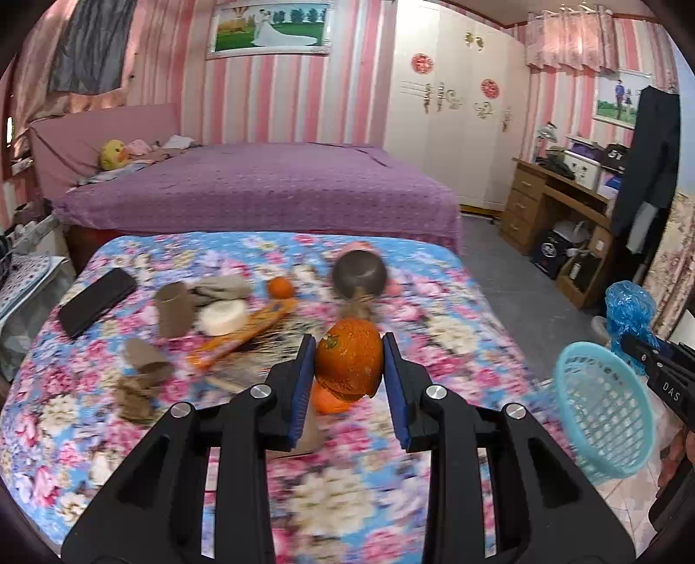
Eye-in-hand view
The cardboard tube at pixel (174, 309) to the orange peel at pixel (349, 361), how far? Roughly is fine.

245 mm

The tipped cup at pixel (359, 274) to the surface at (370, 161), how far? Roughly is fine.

1368 mm

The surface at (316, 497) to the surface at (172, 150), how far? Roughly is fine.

2569 mm

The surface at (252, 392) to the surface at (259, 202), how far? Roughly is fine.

981 mm

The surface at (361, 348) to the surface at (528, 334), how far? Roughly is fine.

1317 mm

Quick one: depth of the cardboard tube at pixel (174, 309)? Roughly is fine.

253 mm

